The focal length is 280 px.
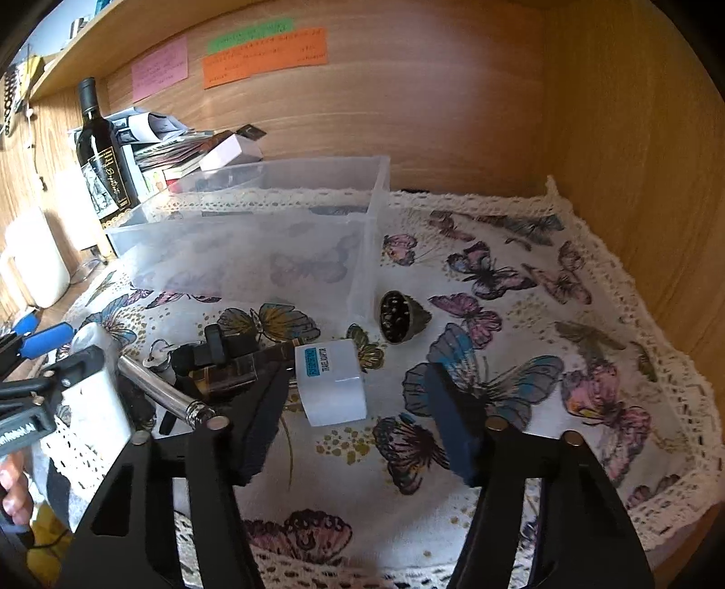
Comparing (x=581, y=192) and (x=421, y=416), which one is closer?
(x=421, y=416)

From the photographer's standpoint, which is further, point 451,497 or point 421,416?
point 421,416

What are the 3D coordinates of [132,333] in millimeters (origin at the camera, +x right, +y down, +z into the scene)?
(-190, 27, 182)

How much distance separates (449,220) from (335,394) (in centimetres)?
25.2

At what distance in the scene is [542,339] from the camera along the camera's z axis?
147mm

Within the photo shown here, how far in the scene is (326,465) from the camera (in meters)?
0.115

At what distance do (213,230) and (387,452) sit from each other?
0.543ft

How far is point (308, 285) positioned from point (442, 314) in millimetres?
94

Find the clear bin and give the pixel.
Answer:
(254, 245)

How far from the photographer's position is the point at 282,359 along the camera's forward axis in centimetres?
15.7

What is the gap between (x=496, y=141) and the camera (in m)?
0.320

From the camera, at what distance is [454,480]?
0.099m

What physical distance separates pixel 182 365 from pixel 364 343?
0.387 feet

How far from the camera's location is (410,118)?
0.325 m

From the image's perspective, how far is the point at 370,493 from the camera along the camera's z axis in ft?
0.340

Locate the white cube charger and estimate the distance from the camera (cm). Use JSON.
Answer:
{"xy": [333, 385], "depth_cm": 11.4}

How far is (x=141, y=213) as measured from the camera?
224 mm

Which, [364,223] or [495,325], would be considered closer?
[364,223]

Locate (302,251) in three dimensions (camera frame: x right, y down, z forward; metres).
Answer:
(-0.032, -0.030, 0.164)

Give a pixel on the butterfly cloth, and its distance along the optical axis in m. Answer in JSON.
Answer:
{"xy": [499, 290], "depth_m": 0.204}
